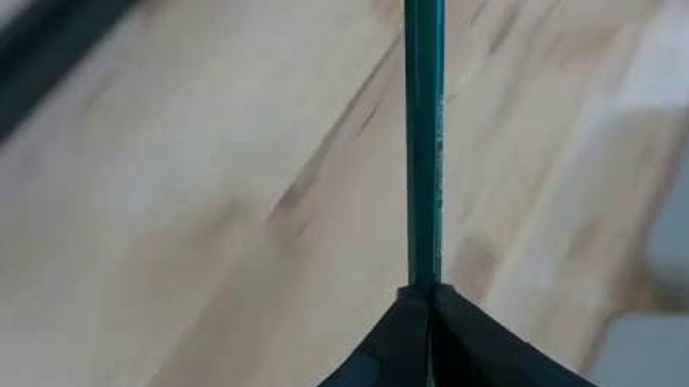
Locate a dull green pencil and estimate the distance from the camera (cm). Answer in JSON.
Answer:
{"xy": [423, 131], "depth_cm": 9.2}

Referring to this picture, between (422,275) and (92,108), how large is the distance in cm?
15.8

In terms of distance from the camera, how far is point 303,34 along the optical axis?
0.237 meters

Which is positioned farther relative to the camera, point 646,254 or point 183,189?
point 646,254

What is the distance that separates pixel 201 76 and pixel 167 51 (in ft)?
0.053

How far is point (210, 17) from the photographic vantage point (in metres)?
0.219

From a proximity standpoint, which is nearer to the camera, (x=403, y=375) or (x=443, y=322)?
(x=403, y=375)

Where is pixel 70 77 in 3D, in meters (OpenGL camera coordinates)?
(-0.104, 0.044, -0.195)

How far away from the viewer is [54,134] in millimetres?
191

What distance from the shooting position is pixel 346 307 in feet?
0.776

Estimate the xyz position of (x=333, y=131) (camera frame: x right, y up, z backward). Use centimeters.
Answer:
(-0.5, 3.0, -24.0)

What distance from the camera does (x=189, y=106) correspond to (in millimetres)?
212

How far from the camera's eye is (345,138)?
24.2cm

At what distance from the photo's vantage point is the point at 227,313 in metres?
0.213

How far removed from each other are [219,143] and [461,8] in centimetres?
16.1

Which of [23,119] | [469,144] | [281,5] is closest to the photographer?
[23,119]

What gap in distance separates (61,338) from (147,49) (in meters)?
0.119

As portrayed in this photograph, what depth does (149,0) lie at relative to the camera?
20.9 cm
